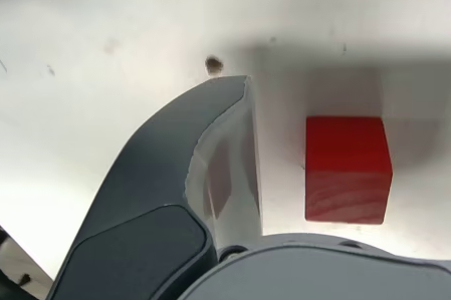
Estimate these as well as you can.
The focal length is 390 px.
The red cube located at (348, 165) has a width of 4 cm.
